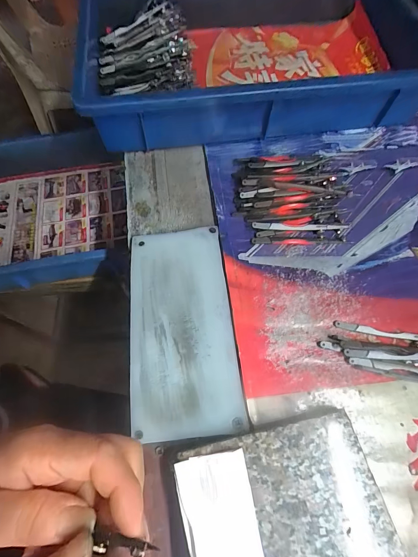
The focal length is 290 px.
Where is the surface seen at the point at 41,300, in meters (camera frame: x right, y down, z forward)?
(-0.582, 0.078, 1.005)

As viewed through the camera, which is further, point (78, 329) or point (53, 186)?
point (78, 329)

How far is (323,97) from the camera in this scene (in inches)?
13.23

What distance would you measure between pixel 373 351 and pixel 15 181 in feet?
2.252

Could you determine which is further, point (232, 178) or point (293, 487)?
point (232, 178)

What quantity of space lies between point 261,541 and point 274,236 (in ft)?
0.841

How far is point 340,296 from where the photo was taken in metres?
0.294

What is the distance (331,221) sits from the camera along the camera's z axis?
32.6cm

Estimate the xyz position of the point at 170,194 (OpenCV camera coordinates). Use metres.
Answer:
(-0.046, -0.100, 0.354)

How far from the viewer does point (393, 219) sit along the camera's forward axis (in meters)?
0.336

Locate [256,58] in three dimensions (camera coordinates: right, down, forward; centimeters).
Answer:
(7.4, -34.3, 47.1)

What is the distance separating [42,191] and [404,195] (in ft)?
1.998

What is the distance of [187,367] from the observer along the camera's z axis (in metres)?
0.255

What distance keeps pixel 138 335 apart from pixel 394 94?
0.396 meters

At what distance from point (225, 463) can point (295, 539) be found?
0.205 feet

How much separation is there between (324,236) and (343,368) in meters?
0.139

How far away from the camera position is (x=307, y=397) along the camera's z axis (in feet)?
0.821

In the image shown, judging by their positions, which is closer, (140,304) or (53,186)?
(140,304)

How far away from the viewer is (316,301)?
0.952 feet

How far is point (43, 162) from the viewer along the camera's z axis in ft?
1.925

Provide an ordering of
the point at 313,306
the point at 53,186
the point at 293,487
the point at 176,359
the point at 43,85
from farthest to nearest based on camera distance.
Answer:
the point at 43,85, the point at 53,186, the point at 313,306, the point at 176,359, the point at 293,487

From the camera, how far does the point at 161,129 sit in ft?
1.146

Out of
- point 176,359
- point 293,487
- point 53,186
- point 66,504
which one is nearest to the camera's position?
point 66,504
